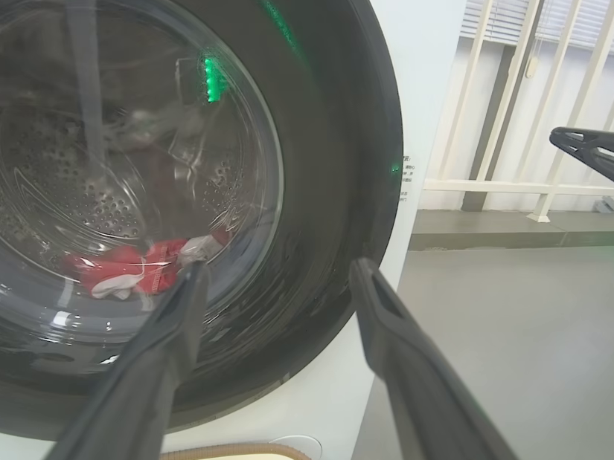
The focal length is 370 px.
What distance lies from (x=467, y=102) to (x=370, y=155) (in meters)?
1.298

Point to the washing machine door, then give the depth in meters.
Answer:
(324, 137), 0.280 meters

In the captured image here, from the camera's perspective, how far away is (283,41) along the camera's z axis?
0.243 m

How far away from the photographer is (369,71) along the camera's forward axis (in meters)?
0.255

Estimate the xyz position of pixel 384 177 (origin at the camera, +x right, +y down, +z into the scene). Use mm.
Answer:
(63, -43, 294)

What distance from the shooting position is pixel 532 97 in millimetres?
1375

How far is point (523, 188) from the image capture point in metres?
1.566

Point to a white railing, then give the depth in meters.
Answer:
(547, 63), 1.307 meters

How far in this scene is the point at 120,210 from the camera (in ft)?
1.220

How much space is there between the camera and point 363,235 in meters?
0.315

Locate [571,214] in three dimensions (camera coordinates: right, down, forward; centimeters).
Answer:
(113.3, -6.8, 158.4)

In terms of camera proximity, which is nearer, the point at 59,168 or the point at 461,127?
the point at 59,168

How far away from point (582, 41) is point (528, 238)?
0.737 metres

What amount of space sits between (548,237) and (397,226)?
1.347m

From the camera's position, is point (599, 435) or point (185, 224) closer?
point (185, 224)

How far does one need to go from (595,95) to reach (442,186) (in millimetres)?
684

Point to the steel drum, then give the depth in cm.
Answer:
[48,175], 33.6 cm

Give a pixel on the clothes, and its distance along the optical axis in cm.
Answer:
(129, 267), 39.3 cm

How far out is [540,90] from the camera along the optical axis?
136.3 cm

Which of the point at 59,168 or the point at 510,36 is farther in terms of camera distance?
the point at 510,36

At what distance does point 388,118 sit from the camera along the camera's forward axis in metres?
0.273
